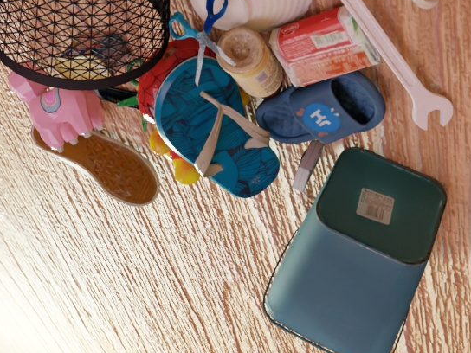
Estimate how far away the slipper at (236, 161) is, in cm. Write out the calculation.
Opposite edges: (167, 75), (267, 187)
Physical span across the line of sight ≈ 19.4 cm
Span in the image = sqrt((267 - 167)^2 + (187 - 75)^2) = 150 px
Focal length ≈ 790 px
Depth = focal length * physical span / span in the image = 790 * 19.4 / 150 = 102.2 cm
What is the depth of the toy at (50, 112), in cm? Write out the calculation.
Opposite edges: (13, 72), (60, 151)
Physical span across the line of sight ≈ 14.3 cm
Span in the image = sqrt((60 - 13)^2 + (151 - 72)^2) = 92 px
Depth = focal length * physical span / span in the image = 790 * 14.3 / 92 = 122.8 cm
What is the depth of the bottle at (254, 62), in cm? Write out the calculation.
Opposite edges: (228, 30), (269, 96)
Physical span across the line of sight ≈ 9.4 cm
Span in the image = sqrt((269 - 228)^2 + (96 - 30)^2) = 78 px
Depth = focal length * physical span / span in the image = 790 * 9.4 / 78 = 95.2 cm
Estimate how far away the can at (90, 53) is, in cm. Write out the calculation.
Opposite edges: (52, 64), (129, 49)
Physical span across the line of sight ≈ 11.2 cm
Span in the image = sqrt((129 - 52)^2 + (64 - 49)^2) = 78 px
Depth = focal length * physical span / span in the image = 790 * 11.2 / 78 = 113.4 cm
